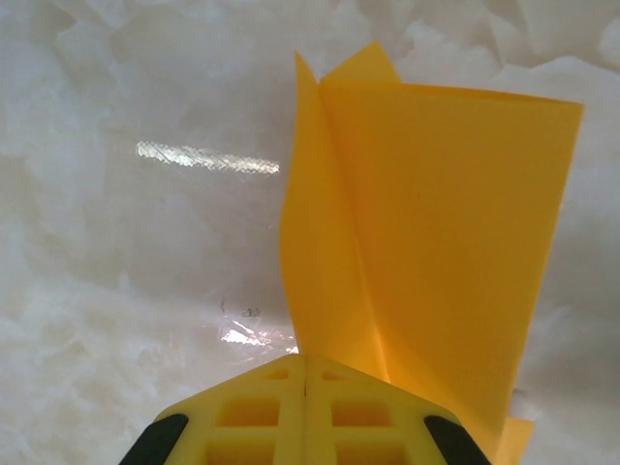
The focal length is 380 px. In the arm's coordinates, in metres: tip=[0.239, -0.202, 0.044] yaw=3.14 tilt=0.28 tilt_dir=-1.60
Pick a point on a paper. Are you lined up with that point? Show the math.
Paper: pixel (401, 193)
Going straight down, the gripper lands at: (306, 320)
Gap right in the image: about 0.029 m
Gap up in the image: about 0.043 m
Image right, in the arm's axes = (cos(yaw), sin(yaw)) = (cos(3.14), sin(3.14)) = (-1.000, 0.002)
Image up, in the arm's axes = (-sin(yaw), cos(yaw)) = (-0.002, -1.000)
Move = gap right * image right + gap up * image up = 0.029 * (-1.000, 0.002) + 0.043 * (-0.002, -1.000) = (-0.029, -0.043) m
New position = tip + move = (0.239, -0.202) + (-0.029, -0.043) = (0.210, -0.245) m
Length of the move = sqrt((-0.029)^2 + (-0.043)^2) = 0.052 m
Lined up (within 0.02 m)? 0.052 >= 0.02, so no
